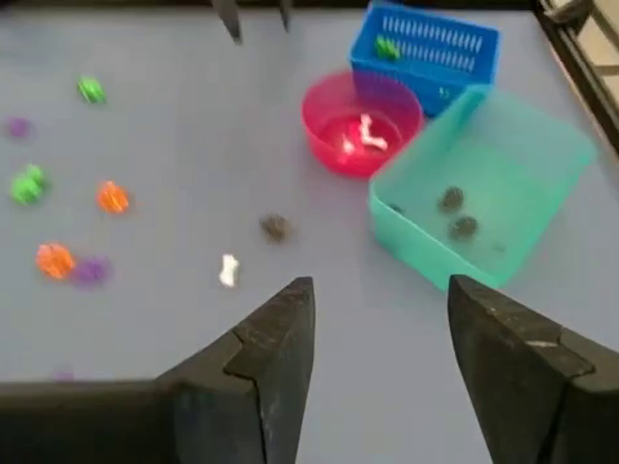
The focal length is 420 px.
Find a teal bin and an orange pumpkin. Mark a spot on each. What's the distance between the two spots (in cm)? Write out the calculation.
Teal bin: at (494, 150), depth ≈ 43.8 cm
Orange pumpkin: at (56, 263), depth ≈ 34.3 cm
Offset across the image ≈ 41.3 cm
Depth offset = 43.8 − 34.3 = 9.5 cm
Distance = √(offset across the image² + depth offset²) = √(41.3² + 9.5²) = 42.4 cm
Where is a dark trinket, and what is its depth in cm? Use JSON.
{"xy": [451, 200], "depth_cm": 38.6}
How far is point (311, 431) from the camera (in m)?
0.292
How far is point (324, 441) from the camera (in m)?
0.289
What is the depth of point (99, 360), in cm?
31.0
